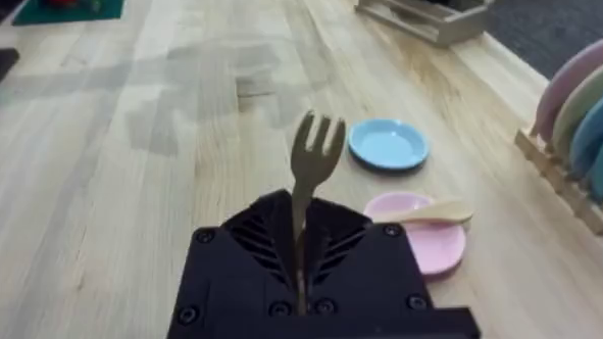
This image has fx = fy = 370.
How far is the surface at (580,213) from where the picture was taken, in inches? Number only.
12.6
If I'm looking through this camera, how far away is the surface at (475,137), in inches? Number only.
15.7
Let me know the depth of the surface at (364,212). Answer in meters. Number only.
0.301
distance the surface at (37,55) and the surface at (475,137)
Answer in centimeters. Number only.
56.6
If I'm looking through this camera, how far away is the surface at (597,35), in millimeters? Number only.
2838
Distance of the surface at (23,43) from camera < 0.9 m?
Yes
